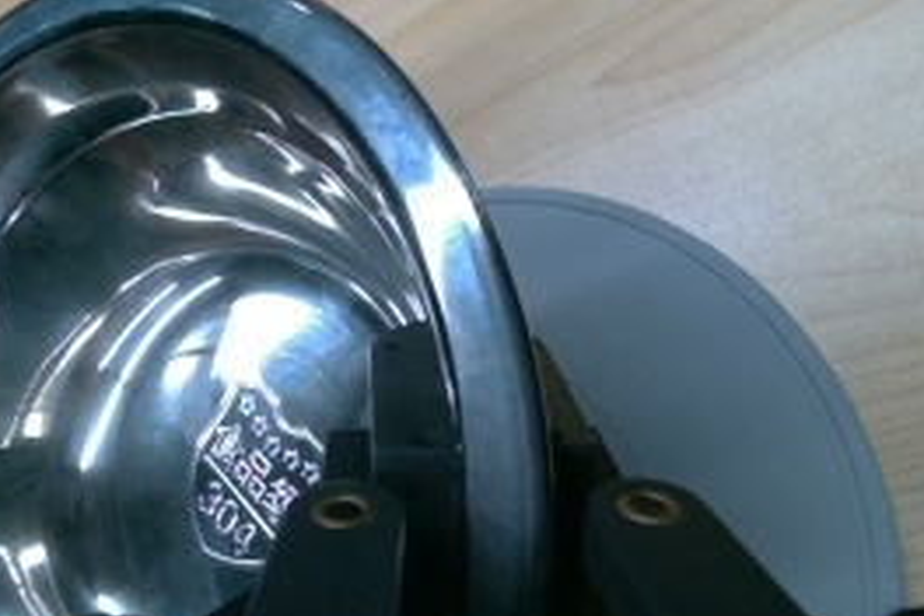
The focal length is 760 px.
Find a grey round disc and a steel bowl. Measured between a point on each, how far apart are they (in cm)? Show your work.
Grey round disc: pixel (708, 393), depth ~ 14.6 cm
Steel bowl: pixel (166, 208), depth ~ 16.5 cm
Offset in the image plane ~ 11.7 cm
Depth offset = 16.5 - 14.6 = 1.9 cm
Straight-line distance = sqrt(offset in the image plane**2 + depth offset**2) = sqrt(11.7**2 + 1.9**2) = 11.9 cm
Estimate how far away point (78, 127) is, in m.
0.155
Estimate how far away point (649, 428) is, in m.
0.150
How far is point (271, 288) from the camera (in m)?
0.160
